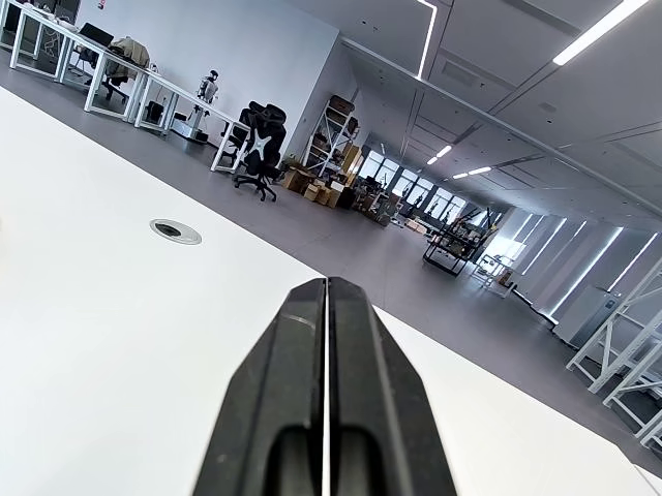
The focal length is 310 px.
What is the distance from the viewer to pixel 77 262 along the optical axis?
0.252 m

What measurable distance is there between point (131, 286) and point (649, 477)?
0.693 m

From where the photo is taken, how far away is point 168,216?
419 mm

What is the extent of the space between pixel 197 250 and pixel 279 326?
34.0cm

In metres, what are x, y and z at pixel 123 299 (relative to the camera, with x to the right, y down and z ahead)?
(-0.157, 0.026, 0.240)

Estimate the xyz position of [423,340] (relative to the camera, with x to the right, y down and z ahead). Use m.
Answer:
(0.139, 0.112, 0.467)

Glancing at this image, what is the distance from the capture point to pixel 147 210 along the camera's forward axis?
405 mm

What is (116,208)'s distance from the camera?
0.369 meters

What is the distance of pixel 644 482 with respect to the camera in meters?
0.406

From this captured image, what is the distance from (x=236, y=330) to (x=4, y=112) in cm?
53.6

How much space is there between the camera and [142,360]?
0.200 metres

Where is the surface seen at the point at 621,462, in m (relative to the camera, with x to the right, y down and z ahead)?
(0.404, 0.274, 0.425)

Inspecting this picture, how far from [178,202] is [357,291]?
48.1 centimetres

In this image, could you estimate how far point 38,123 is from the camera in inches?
19.12

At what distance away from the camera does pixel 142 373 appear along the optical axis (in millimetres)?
191

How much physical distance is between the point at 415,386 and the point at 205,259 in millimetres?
343

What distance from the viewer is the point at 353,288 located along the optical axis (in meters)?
0.083

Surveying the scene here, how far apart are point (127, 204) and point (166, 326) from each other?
9.36 inches
